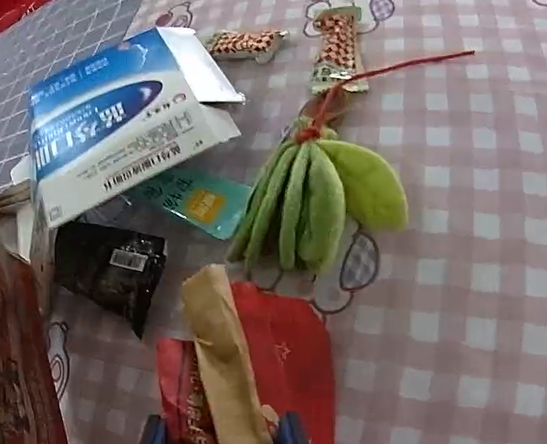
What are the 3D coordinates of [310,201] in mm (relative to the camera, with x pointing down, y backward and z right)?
(-9, -189, 16)

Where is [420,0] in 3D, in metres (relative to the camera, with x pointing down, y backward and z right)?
(-0.154, -0.264, 0.101)

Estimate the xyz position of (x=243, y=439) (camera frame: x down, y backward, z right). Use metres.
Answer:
(0.054, -0.101, -0.007)

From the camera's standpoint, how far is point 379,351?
0.578 feet

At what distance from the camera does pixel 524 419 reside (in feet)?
0.461

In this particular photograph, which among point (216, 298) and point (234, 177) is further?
point (234, 177)

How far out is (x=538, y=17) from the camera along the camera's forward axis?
225 millimetres

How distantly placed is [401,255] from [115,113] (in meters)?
0.161

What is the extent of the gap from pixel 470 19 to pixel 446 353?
0.206 metres

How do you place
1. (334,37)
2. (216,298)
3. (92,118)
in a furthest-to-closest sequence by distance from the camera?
(334,37)
(92,118)
(216,298)

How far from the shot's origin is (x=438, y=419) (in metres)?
0.154

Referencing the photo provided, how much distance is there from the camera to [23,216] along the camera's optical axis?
0.281 metres

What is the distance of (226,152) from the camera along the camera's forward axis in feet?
0.859

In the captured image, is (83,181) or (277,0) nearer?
(83,181)

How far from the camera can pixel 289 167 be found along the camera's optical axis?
20.7cm

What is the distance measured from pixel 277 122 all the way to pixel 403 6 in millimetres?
125

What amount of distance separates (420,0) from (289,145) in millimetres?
158

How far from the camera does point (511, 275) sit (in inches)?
6.68

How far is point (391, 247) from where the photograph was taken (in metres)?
0.196

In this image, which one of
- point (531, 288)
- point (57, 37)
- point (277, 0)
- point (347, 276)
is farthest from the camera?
point (57, 37)

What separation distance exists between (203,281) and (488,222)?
13.2 centimetres

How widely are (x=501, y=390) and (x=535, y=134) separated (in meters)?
0.125

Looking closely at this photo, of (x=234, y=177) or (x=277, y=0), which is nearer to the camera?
(x=234, y=177)
